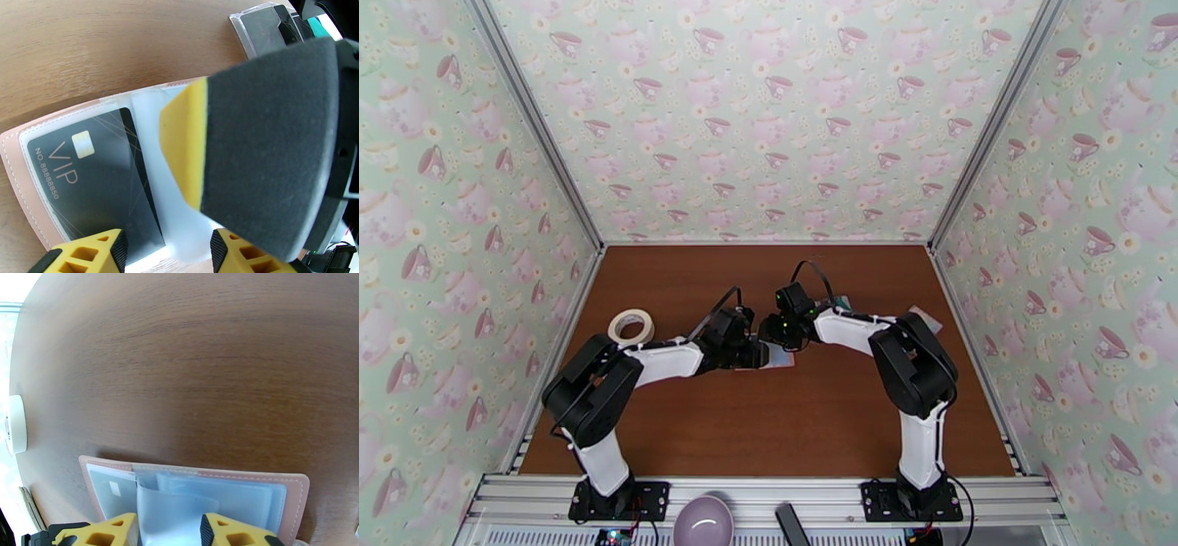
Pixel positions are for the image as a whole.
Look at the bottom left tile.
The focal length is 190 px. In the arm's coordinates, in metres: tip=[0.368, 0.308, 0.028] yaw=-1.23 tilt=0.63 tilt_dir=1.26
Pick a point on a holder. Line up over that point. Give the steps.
Holder: pixel (292, 497)
Going straight down, the gripper lands at: (190, 507)
Error right in the image ≈ 0.055 m
Error up in the image ≈ 0.014 m
Image right, in the arm's axes = (cos(yaw), sin(yaw)) = (cos(-1.23), sin(-1.23)) = (0.334, -0.942)
Image up, in the arm's axes = (-sin(yaw), cos(yaw)) = (0.942, 0.334)
Move = error right × image right + error up × image up = 0.055 × (0.334, -0.942) + 0.014 × (0.942, 0.334) = (0.032, -0.047) m
Goal = tip + move = (0.368, 0.308) + (0.032, -0.047) = (0.400, 0.261) m
Distance to move = √(0.032² + (-0.047)²) = 0.057 m
Lined up already (within 0.02 m)? 0.057 ≥ 0.02, so no
